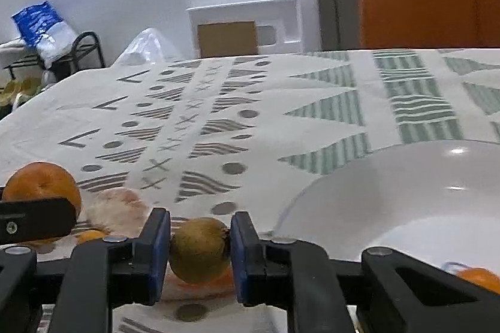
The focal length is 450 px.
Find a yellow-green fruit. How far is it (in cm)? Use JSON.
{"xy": [199, 243], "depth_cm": 12.1}
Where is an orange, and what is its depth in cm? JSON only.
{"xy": [39, 178], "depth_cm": 20.5}
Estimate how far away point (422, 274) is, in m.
0.076
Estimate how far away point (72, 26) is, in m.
2.047
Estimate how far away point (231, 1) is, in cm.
178.2
